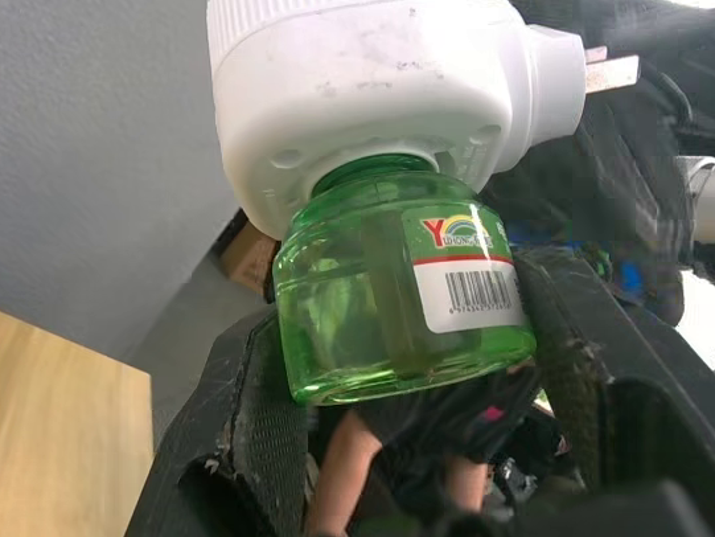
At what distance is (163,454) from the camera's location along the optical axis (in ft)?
0.21

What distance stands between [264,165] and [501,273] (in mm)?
43

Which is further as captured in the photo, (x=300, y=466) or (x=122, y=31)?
(x=122, y=31)

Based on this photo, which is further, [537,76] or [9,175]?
[9,175]

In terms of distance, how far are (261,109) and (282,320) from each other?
0.110 feet

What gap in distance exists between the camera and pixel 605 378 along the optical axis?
2.44 inches

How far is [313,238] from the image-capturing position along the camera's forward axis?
0.271ft

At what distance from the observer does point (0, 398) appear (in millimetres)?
326

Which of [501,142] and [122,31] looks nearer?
[501,142]

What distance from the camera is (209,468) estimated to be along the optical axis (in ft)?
0.21

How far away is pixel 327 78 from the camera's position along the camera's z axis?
7.7 cm

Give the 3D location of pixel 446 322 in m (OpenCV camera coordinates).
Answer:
(0.013, 0.008, 0.075)

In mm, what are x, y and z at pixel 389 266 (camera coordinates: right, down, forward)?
(5, 0, 78)

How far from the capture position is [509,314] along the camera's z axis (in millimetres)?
81

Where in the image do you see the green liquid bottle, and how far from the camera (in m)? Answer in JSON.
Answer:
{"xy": [394, 295], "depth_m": 0.077}

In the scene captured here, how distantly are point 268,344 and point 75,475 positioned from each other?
0.32 m

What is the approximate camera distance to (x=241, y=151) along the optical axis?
0.272ft

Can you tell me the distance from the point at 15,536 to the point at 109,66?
0.45 meters
